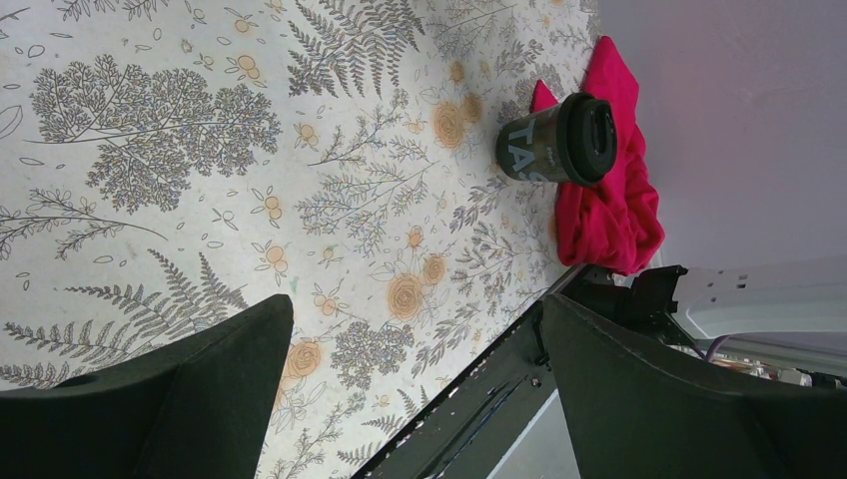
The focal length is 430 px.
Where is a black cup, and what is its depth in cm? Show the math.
Position in the image: (556, 144)
Edge pixels: (501, 131), (616, 142)
Apparent size = sqrt((616 - 501)^2 + (142 - 131)^2) = 116 px
Actual size: about 11.4 cm
Depth = focal length * actual size / apparent size = 430 * 11.4 / 116 = 42.3 cm
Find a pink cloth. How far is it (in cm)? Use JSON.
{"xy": [609, 229], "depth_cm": 56.7}
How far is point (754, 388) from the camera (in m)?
0.063
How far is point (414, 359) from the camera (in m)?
0.398
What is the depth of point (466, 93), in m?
0.438
